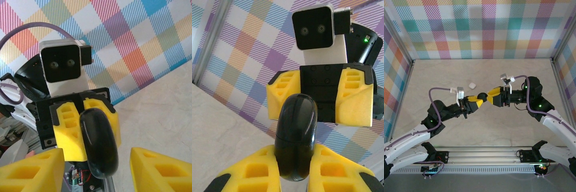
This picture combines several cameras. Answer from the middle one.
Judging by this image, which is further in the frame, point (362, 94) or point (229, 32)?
point (229, 32)

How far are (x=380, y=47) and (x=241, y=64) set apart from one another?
0.669 metres

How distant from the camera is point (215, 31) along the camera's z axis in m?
0.768

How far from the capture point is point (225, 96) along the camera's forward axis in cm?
83.9

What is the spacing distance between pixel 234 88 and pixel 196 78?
0.212m

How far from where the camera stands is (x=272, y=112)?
0.136 metres

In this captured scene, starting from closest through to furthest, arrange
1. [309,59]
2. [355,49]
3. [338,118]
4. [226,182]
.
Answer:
[226,182], [338,118], [309,59], [355,49]

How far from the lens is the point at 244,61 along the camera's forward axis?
783 mm

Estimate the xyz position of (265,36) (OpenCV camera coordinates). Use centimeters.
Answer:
(-10.7, -28.0, 73.6)

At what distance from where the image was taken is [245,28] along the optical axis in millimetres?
754

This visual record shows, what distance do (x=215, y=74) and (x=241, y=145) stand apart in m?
0.450

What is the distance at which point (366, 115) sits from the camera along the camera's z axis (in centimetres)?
11.0

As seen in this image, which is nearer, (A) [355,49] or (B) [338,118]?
(B) [338,118]

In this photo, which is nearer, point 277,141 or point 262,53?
point 277,141

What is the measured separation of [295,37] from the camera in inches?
6.78

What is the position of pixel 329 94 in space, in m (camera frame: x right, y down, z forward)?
(0.048, -0.002, 0.178)

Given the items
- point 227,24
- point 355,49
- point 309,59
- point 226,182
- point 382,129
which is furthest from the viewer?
point 227,24

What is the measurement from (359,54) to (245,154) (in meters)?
0.479

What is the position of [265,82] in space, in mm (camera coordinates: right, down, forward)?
(-107, -65, 770)

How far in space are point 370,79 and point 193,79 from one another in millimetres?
913

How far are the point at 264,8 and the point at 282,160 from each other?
2.565ft

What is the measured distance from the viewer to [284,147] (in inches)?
2.80

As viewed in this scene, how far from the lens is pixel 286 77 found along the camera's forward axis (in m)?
0.155
